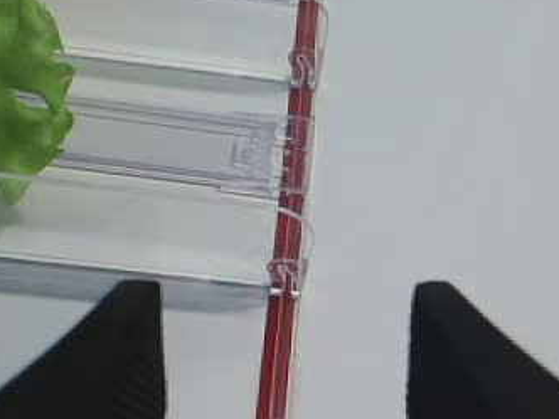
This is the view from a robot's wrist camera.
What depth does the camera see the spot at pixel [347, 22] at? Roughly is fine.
Somewhere near 40 cm.
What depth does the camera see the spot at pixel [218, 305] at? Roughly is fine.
Somewhere near 31 cm.
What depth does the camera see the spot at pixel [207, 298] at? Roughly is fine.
Somewhere near 31 cm.
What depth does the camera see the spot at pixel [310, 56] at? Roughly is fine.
Somewhere near 38 cm.
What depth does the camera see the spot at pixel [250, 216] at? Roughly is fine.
Somewhere near 33 cm.
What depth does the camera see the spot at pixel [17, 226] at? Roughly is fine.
Somewhere near 32 cm.
